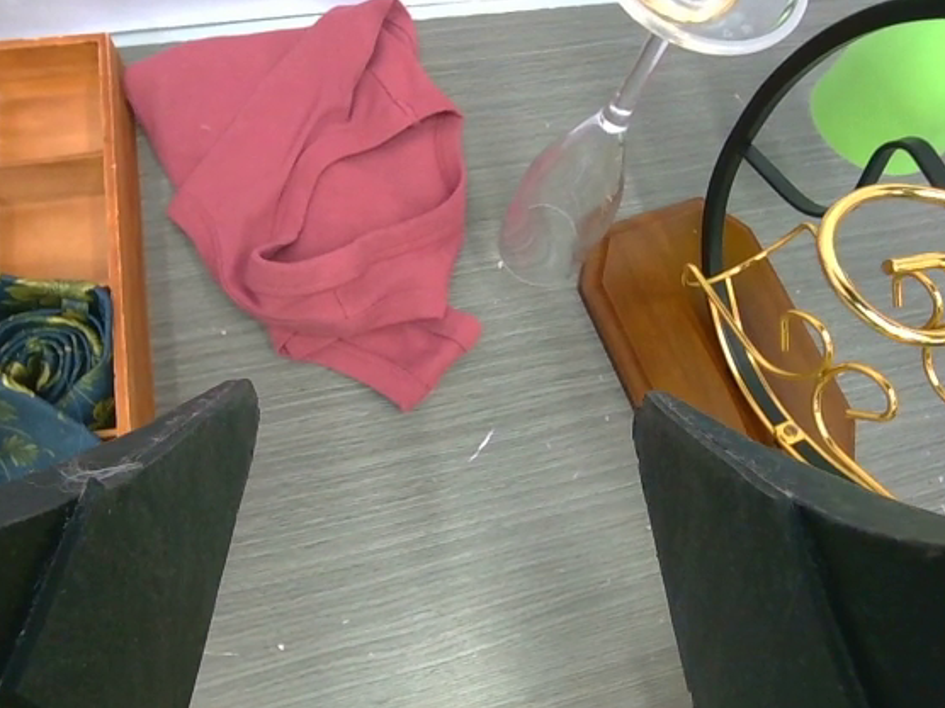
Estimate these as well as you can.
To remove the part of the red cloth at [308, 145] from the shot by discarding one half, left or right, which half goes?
left
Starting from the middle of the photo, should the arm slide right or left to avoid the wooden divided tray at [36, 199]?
right
